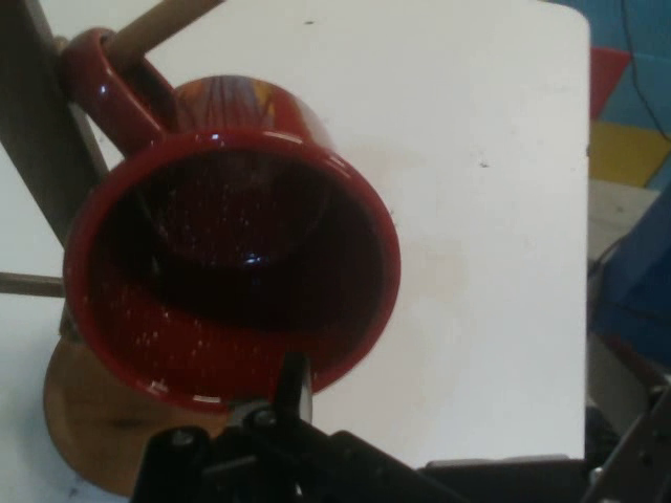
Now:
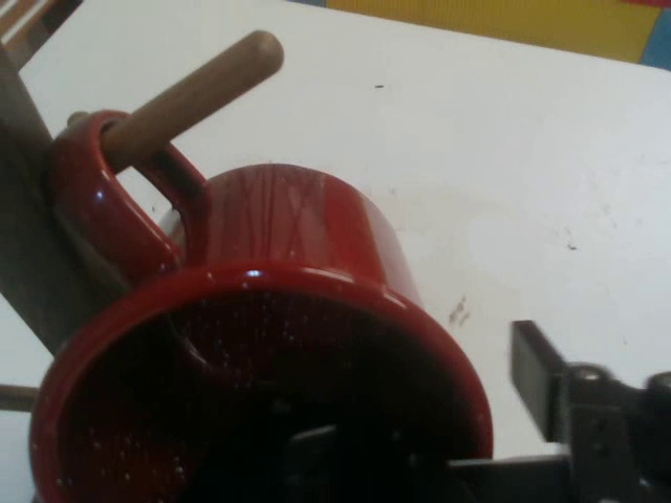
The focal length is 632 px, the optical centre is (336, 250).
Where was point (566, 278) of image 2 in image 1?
[479, 193]
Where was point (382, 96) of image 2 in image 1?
[312, 35]
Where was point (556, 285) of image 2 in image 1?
[470, 199]
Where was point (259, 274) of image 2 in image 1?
[231, 136]
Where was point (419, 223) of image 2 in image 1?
[351, 150]
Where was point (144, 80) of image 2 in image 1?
[81, 21]
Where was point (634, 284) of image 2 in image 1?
[536, 196]
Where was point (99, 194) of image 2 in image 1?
[103, 89]
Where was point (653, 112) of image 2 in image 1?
[555, 46]
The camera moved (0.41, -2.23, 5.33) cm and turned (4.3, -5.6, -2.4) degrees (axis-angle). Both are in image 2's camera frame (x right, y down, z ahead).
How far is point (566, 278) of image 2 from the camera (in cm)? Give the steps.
In image 1: (479, 193)
Lens distortion: small
Corrected for the turn = (479, 193) rotated by (-4.3, 5.6, 2.4) degrees = (546, 247)
Disparity in y = 247 − 278 = -31 px
Pixels from centre = 247 − 250 = -3 px
Depth = (focal length × move down − pixels from centre × move ahead) ÷ disparity = (632 × (-2.23) − (-3) × 5.33) ÷ (-31) = (-1409.36 − (-15.99)) ÷ (-31) = -1393.37 ÷ (-31) = 44.9 cm
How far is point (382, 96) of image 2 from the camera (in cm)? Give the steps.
In image 1: (312, 35)
Lens distortion: small
Corrected for the turn = (312, 35) rotated by (-4.3, 5.6, 2.4) degrees = (382, 87)
Disparity in y = 87 − 96 = -9 px, too small to triangulate
Depth by eye ≈ 55.5 cm
